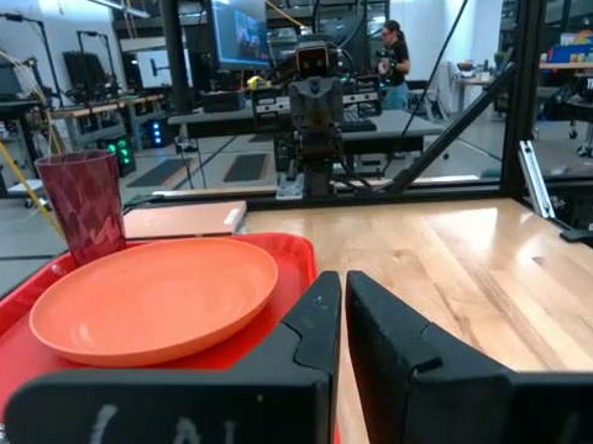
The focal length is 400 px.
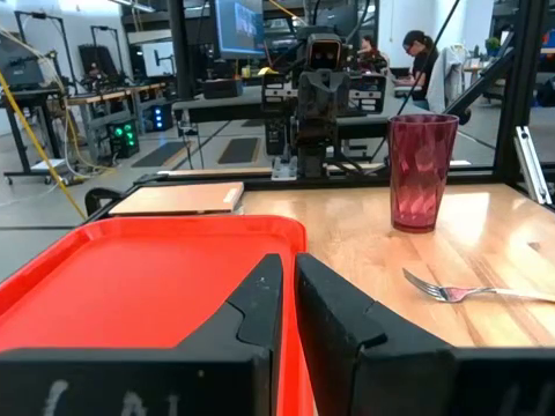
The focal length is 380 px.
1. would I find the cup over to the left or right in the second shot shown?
right
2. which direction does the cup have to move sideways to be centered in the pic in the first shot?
right
